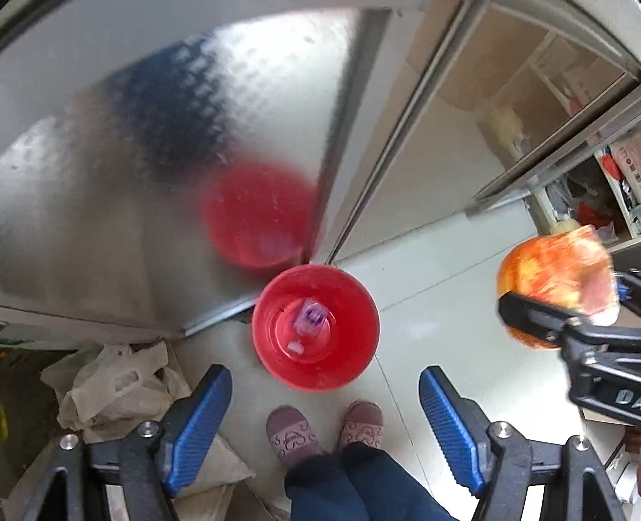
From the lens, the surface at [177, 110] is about 10 cm away.
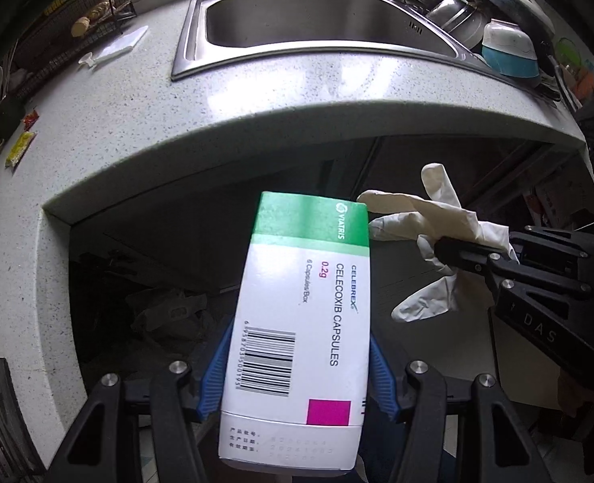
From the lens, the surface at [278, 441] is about 6 cm away.
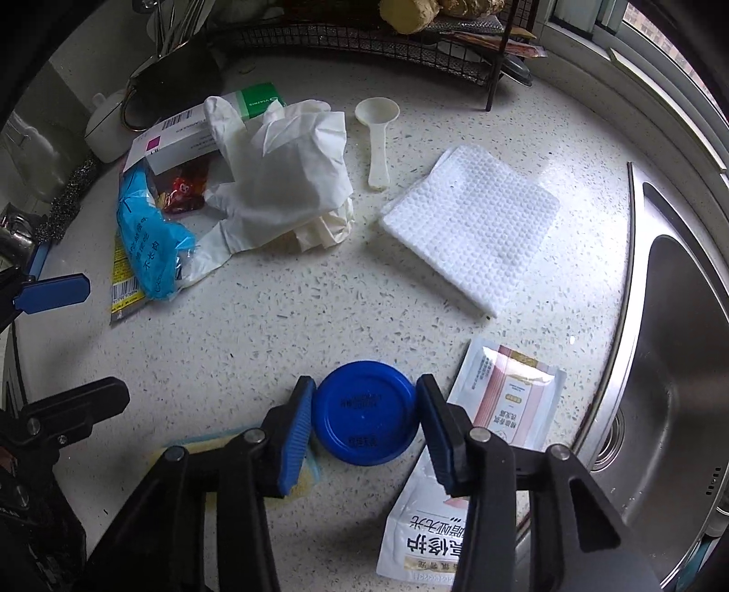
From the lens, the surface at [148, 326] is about 13 cm away.
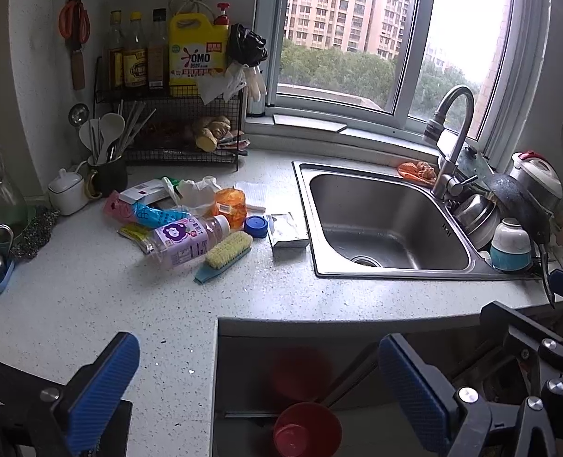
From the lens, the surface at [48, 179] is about 45 cm away.
